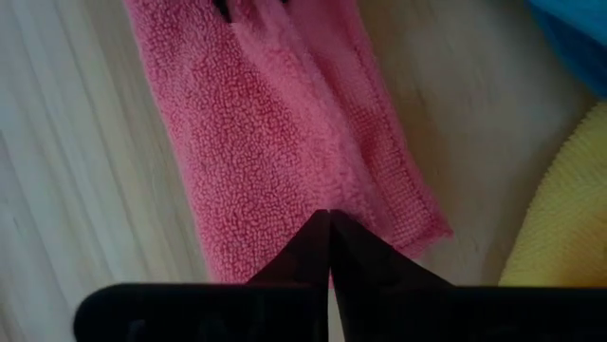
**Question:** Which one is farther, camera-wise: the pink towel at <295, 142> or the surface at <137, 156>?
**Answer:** the surface at <137, 156>

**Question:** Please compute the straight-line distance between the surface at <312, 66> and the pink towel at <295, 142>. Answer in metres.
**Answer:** approximately 0.030 metres

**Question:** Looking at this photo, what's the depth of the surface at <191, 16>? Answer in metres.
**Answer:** approximately 0.129 metres

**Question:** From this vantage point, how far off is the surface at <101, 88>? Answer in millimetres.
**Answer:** approximately 183 millimetres

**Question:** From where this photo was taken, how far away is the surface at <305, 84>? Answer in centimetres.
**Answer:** approximately 11.5 centimetres

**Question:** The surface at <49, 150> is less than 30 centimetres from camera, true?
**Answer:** yes

